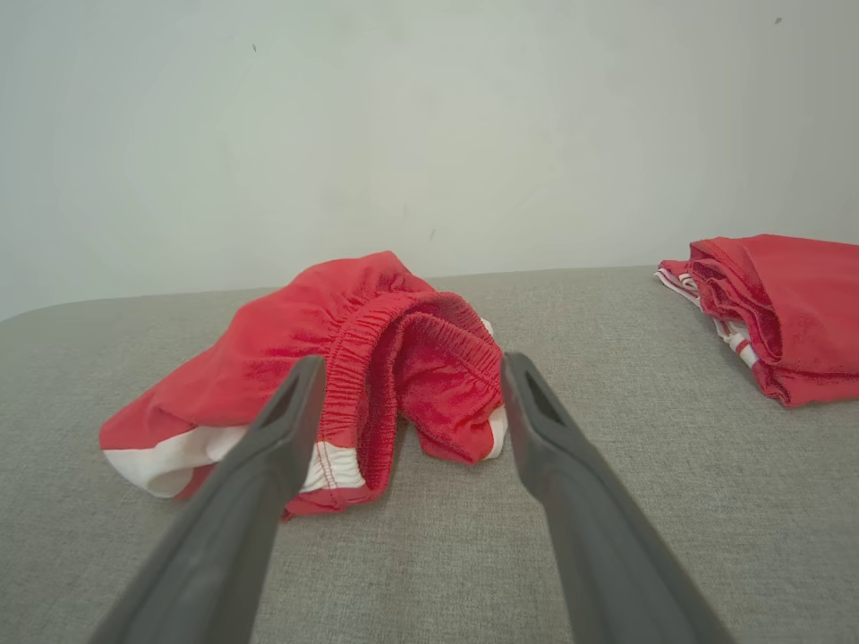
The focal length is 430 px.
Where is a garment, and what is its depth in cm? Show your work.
Pixel: (397, 334)
Edge pixels: (112, 465), (489, 330)
Size in the image = √((489 - 112)² + (465 - 330)²) = 400 px
True size ≈ 19.7 cm
Distance = focal length · true size / size in the image = 430 · 19.7 / 400 = 21.2 cm
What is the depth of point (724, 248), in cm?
31.1
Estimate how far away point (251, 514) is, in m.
0.069
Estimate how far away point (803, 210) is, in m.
0.508
